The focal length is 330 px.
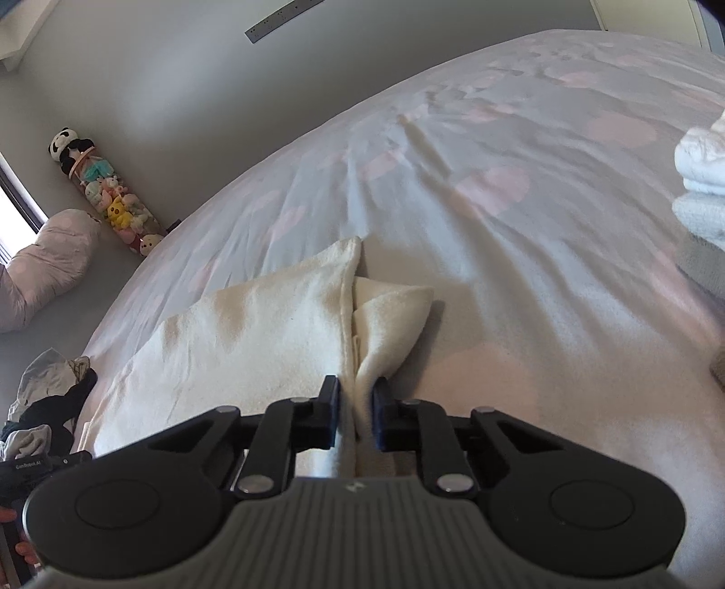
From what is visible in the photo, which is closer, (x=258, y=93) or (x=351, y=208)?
(x=351, y=208)

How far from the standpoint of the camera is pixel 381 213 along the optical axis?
0.305 m

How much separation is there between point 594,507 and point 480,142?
1.122 feet

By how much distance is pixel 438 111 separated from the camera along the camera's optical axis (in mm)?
441

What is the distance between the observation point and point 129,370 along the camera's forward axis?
0.381m

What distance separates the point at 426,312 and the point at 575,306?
0.255 feet

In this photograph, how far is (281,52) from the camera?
1.381 m

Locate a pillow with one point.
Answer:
(55, 258)

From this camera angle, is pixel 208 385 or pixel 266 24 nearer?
pixel 208 385

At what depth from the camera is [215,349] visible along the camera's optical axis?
28.2cm

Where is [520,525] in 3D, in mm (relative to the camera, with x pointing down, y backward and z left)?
(37, -43, -27)

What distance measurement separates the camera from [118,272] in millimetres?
1788

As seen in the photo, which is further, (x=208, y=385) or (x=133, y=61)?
(x=133, y=61)

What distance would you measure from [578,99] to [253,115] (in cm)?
177.6

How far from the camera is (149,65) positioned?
1.317 metres

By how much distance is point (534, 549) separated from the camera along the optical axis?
38 mm

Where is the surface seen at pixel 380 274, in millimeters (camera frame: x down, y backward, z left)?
(-22, -242, -16)

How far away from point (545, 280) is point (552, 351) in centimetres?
4.5
